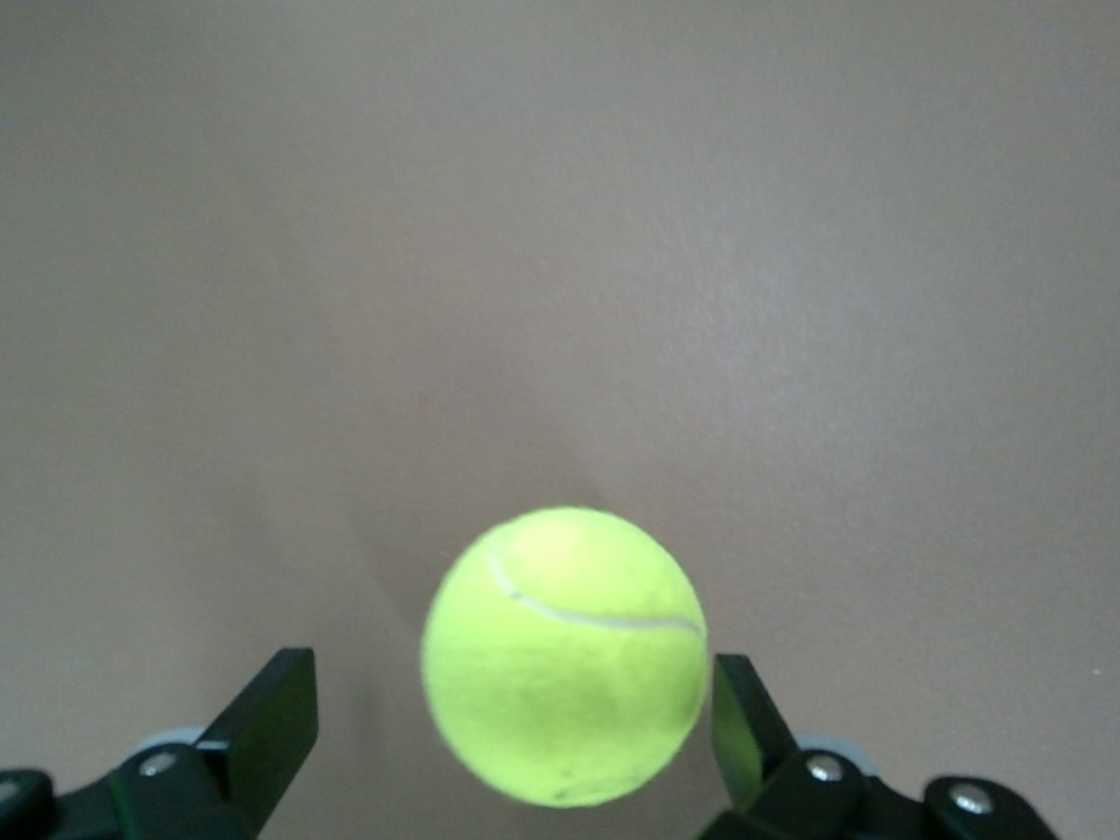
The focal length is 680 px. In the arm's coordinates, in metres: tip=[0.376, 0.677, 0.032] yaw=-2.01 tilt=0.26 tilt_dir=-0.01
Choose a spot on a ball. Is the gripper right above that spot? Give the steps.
Ball: pixel (566, 657)
Where the gripper would land: (519, 669)
Error right in the picture ≈ 0.014 m
Error up in the picture ≈ 0.006 m
Picture right, in the arm's axes = (cos(yaw), sin(yaw)) = (cos(-2.01), sin(-2.01)) = (-0.425, -0.905)
Picture up, in the arm's axes = (-sin(yaw), cos(yaw)) = (0.905, -0.425)
Move = error right · picture right + error up · picture up = 0.014 · (-0.425, -0.905) + 0.006 · (0.905, -0.425) = (-0.001, -0.015) m
Goal = tip + move = (0.376, 0.677) + (-0.001, -0.015) = (0.375, 0.662) m
Length of the move = √((-0.001)² + (-0.015)²) = 0.015 m
Lined up (within 0.02 m)? 0.015 < 0.02, so yes
